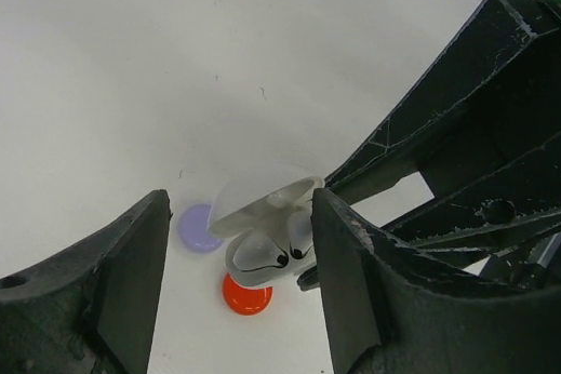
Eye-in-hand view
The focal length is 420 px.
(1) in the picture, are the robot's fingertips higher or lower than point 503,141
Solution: lower
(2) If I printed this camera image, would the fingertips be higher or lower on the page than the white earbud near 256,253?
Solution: higher
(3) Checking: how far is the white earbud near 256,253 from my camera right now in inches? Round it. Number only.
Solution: 6
